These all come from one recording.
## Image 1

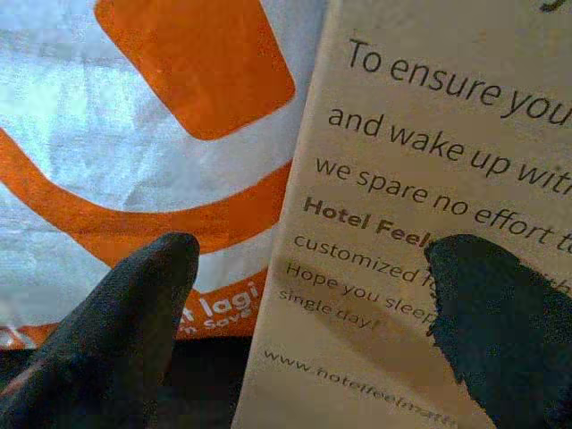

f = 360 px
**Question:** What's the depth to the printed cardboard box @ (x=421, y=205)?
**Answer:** 3.8 in

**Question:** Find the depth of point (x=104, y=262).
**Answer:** 7.4 in

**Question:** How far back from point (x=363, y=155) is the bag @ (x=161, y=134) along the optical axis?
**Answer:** 1.9 in

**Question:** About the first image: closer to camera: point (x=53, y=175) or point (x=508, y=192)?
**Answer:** point (x=508, y=192)

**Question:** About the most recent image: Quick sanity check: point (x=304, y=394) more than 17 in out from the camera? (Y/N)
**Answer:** N

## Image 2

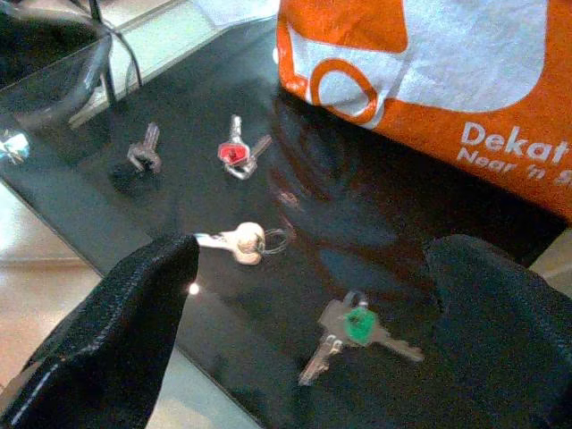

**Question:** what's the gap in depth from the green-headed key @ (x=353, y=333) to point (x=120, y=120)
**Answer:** 2.9 in

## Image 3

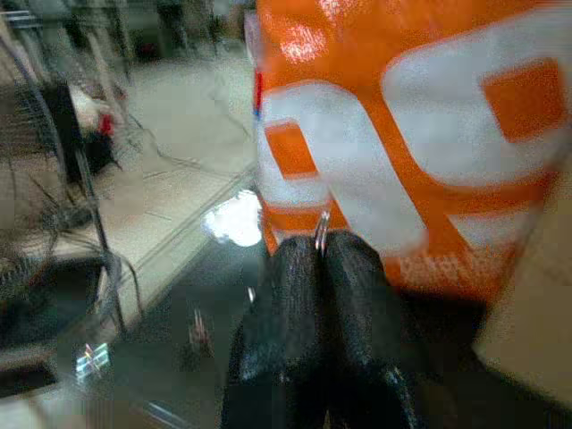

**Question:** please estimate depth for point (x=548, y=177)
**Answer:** 9.3 in

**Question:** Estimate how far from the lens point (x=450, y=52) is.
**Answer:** 8.5 in

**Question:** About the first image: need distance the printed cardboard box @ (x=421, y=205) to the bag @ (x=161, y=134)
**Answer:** 4.1 in

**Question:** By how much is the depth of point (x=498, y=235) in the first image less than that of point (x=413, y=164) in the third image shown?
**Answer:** 6.4 in

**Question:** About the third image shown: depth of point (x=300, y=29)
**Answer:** 10.3 in

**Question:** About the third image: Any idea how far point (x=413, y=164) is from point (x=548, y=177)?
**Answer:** 3.3 in

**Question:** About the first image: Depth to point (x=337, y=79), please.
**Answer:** 3.5 in

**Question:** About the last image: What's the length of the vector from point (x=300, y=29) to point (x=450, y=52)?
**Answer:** 4.2 in

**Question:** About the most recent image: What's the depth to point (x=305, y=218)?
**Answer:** 13.0 in

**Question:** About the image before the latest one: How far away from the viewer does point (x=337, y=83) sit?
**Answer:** 10.1 in

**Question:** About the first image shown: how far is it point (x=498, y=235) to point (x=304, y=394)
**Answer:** 4.9 in

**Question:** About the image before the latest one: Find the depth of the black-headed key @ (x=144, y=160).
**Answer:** 10.2 in

